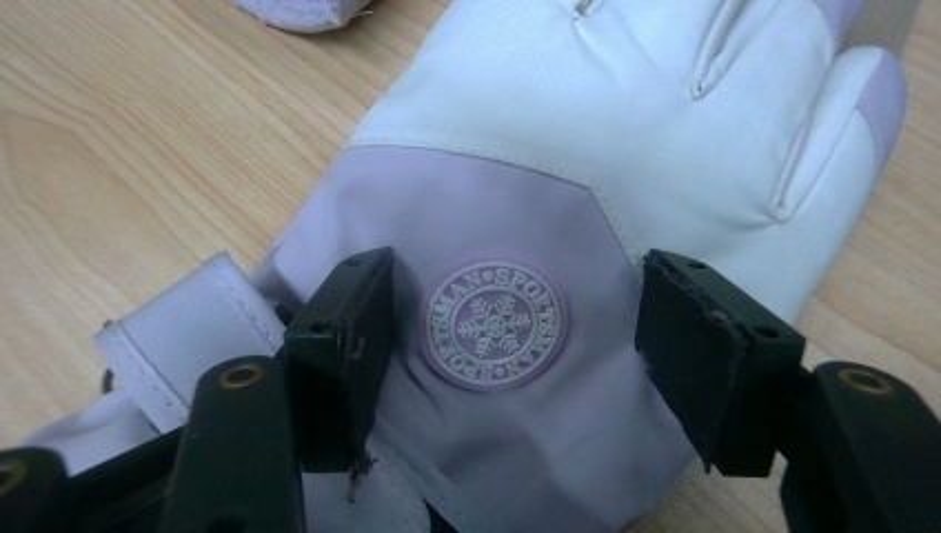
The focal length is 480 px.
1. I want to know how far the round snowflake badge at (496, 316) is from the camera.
0.088 meters.
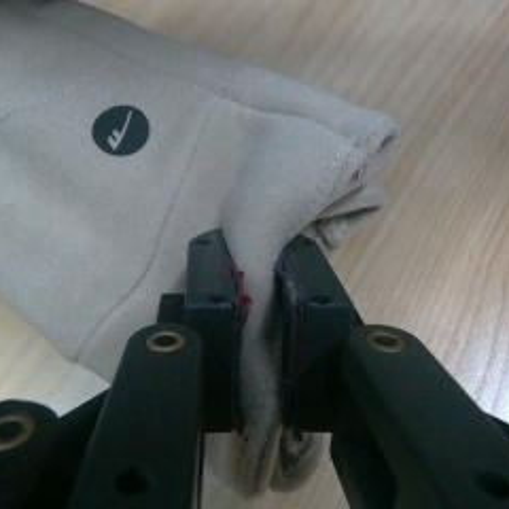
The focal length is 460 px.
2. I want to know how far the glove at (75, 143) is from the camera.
0.139 meters.
